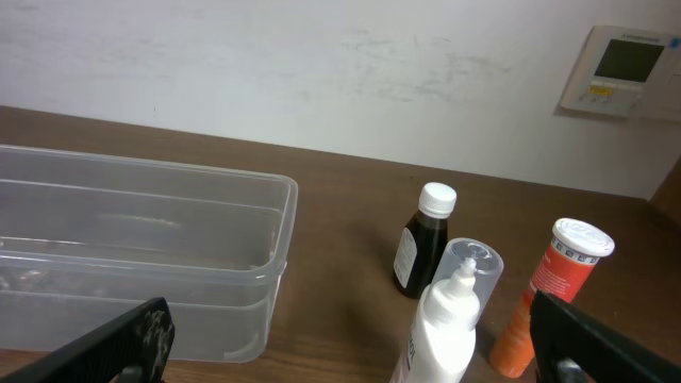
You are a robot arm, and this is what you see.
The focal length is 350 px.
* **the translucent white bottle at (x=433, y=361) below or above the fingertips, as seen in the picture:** below
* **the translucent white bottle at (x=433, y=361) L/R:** right
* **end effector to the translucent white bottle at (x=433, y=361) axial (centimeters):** 5.1
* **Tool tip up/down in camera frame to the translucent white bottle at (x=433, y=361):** down
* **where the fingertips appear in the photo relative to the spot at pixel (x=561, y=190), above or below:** below
